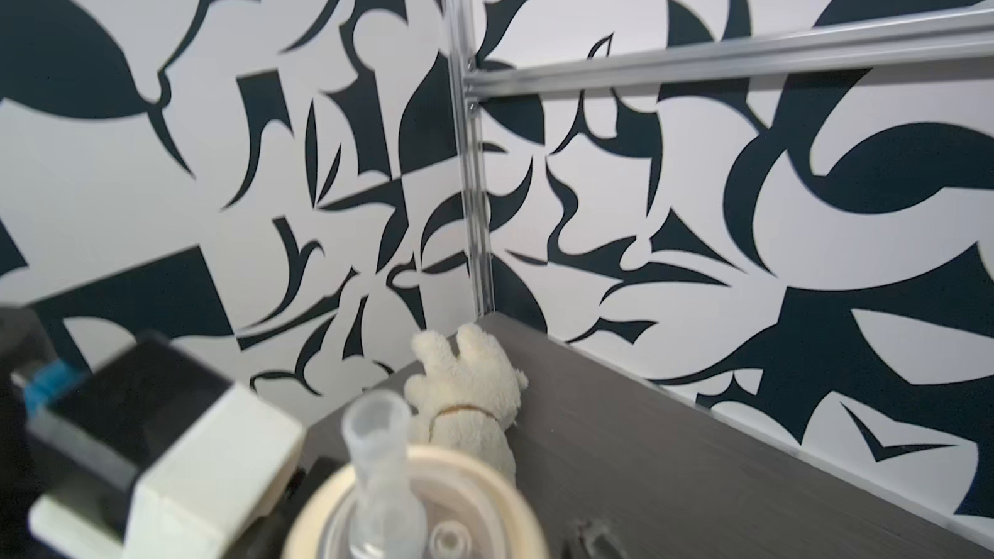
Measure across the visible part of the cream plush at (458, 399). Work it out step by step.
Actual span ~ 16.5 cm
Edge pixels: (404, 392), (519, 407)
Span in the image = sqrt((519 - 404)**2 + (407 - 392)**2) = 116 px
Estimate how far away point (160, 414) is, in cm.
8.7
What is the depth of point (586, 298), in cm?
70.1
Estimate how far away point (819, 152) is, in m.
0.41
